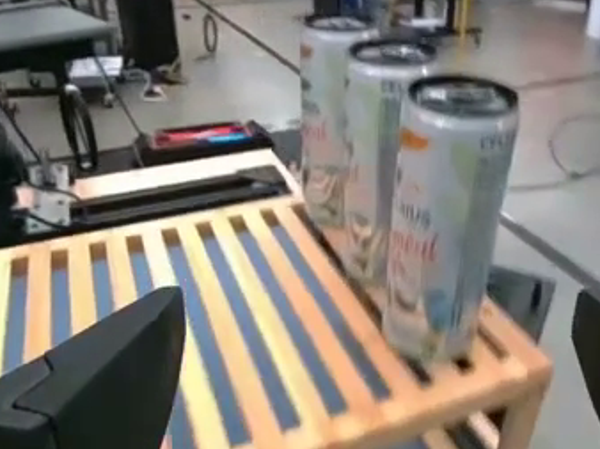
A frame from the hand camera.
The white can at (460,109) — real length?
(a) 6.2 in
(b) 3.6 in
(c) 18.0 in
(d) 10.6 in
Answer:
(a) 6.2 in
How wide is the white can at (460,109) where the fingers would close on it?
(a) 4.3 in
(b) 3.0 in
(c) 1.4 in
(d) 2.1 in
Answer:
(d) 2.1 in
What's the camera depth reading for the white can at (460,109)?
(a) 2.9 in
(b) 1.5 in
(c) 10.5 in
(d) 5.5 in
Answer:
(c) 10.5 in
